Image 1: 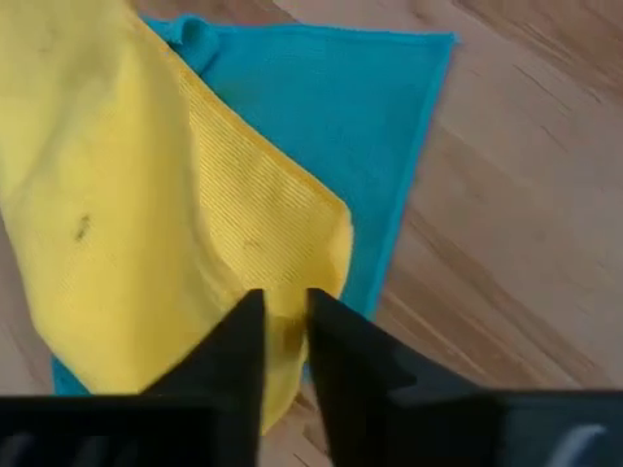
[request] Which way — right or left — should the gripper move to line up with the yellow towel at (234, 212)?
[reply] left
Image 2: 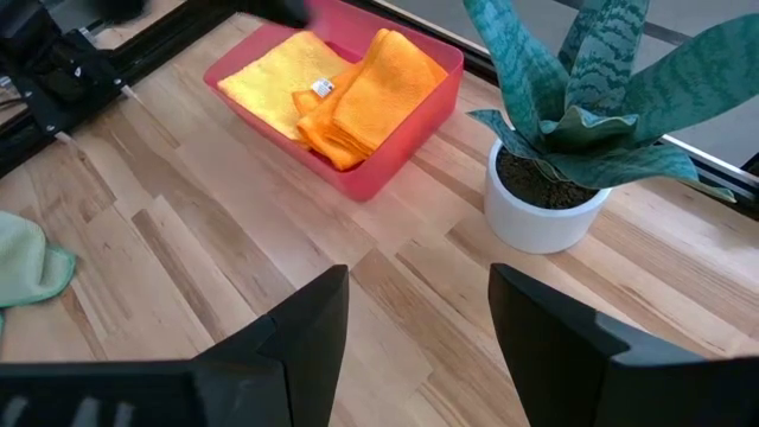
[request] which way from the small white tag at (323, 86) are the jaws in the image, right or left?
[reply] right
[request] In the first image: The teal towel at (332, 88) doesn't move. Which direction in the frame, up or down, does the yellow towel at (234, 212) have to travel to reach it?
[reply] up
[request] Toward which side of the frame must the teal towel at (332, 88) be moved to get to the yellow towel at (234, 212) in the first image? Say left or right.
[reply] left
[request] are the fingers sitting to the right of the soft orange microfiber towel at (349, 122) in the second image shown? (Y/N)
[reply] Y
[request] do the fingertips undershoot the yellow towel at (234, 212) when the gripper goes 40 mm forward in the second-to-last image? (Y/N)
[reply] Y
